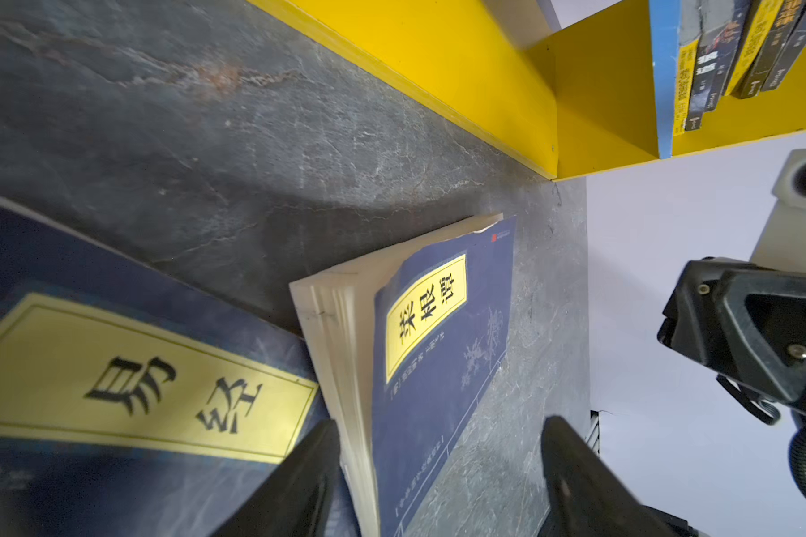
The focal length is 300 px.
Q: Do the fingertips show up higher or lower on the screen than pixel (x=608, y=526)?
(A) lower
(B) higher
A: B
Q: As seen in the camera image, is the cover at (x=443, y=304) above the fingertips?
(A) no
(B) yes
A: B
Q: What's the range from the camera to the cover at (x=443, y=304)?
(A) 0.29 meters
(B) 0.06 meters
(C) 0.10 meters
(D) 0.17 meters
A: D
